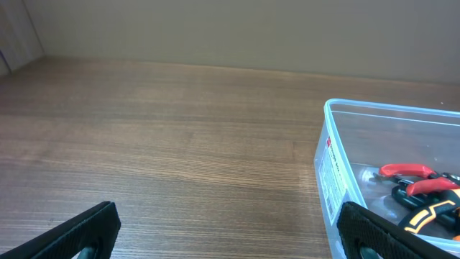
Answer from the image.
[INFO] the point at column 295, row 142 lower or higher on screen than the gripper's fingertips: higher
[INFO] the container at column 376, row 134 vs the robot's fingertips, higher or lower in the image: higher
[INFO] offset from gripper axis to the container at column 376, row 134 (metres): 0.192 right; 0.067 down
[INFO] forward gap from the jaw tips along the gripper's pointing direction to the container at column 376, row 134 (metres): 0.202
